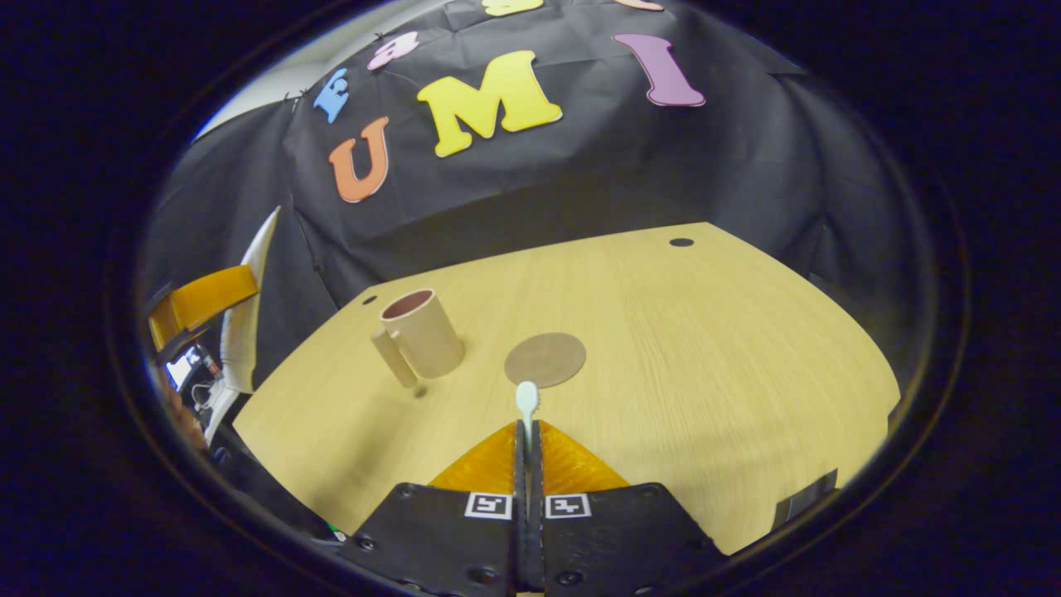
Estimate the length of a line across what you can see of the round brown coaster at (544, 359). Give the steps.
Real size ~ 9.2 cm
Edge pixels: (506, 373), (585, 347)
Apparent size = sqrt((585 - 506)**2 + (373 - 347)**2) = 83 px
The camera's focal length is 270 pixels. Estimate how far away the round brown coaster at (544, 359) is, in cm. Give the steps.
Depth = focal length * real size / apparent size = 270 * 9.2 / 83 = 29.9 cm
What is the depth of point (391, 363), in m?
0.223
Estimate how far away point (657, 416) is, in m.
0.181
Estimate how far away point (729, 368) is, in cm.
19.4
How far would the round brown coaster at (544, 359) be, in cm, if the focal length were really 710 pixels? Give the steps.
Depth = focal length * real size / apparent size = 710 * 9.2 / 83 = 78.7 cm
